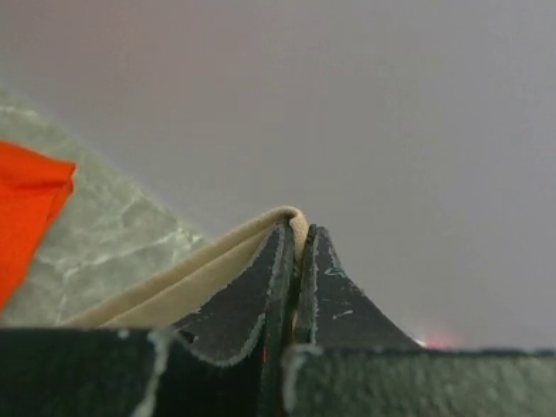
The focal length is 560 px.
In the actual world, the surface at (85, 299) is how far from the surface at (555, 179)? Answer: 54.3 cm
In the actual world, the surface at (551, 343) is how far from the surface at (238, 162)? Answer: 53.9 cm
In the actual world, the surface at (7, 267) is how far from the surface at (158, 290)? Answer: 42.7 cm
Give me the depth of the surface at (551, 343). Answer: 81.0 cm
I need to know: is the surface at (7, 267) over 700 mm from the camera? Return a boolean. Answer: false
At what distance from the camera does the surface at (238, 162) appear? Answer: 68.9 cm
